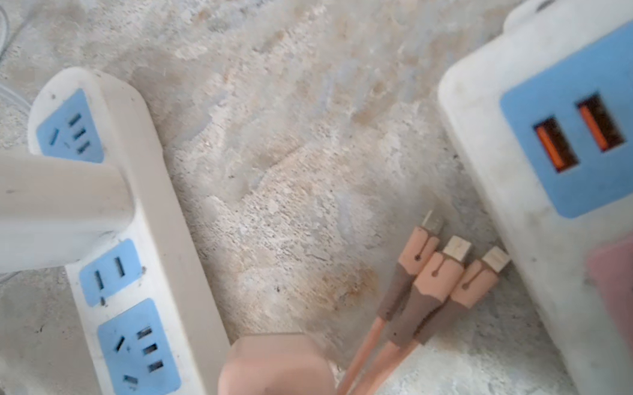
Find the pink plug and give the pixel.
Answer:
(275, 391)

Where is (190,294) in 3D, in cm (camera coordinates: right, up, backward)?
(-5.1, -3.7, -15.7)

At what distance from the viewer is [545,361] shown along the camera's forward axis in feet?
0.433

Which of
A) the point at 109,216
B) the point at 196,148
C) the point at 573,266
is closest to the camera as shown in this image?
the point at 573,266

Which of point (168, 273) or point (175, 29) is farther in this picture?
point (175, 29)

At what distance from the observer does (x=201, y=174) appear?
0.590 ft

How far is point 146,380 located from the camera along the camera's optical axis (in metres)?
0.149

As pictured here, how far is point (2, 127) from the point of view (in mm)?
229

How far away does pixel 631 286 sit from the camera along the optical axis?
0.101m

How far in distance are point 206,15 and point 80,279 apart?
0.122 meters

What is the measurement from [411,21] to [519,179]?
7.2 centimetres

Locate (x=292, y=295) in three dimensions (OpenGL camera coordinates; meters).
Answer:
(-0.011, -0.038, -0.162)

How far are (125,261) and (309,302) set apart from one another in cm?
7.6

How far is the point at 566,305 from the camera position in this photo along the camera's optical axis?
10.5 cm

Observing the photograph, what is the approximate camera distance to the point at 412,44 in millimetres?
152

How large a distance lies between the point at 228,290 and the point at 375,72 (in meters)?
0.103

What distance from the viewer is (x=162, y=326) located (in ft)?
0.487
